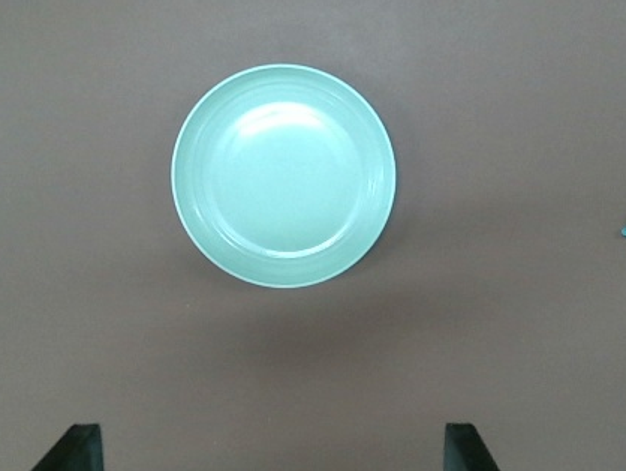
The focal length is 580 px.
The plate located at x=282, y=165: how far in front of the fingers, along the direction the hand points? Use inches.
14.5 in forward.
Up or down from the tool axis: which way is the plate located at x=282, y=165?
Up.
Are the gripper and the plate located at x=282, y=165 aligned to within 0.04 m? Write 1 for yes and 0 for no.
0
